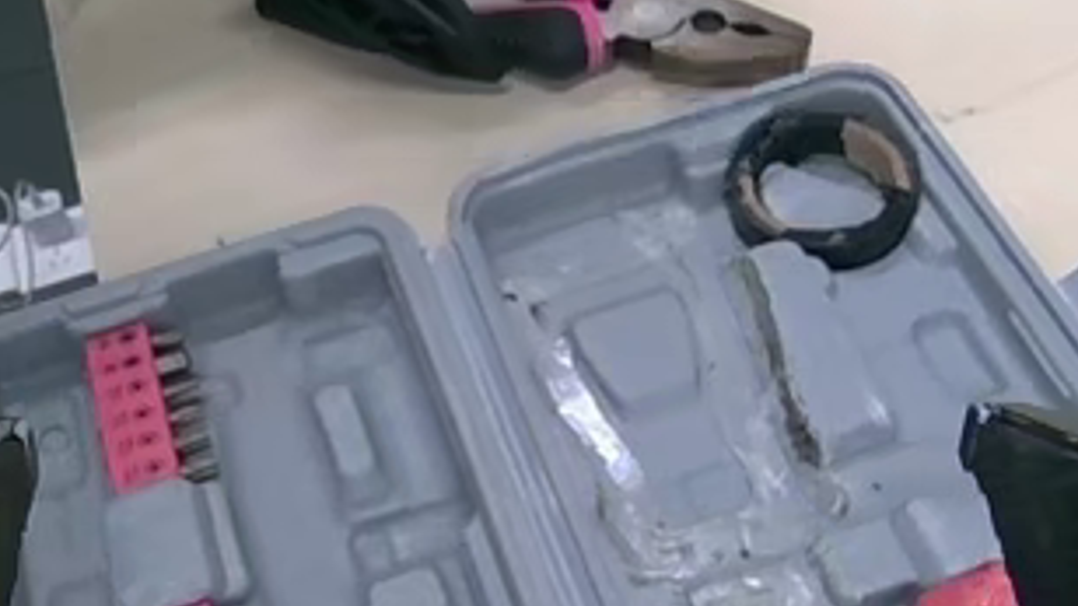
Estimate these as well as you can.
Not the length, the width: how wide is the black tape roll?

4.4 cm.

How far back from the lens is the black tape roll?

34.3 cm.

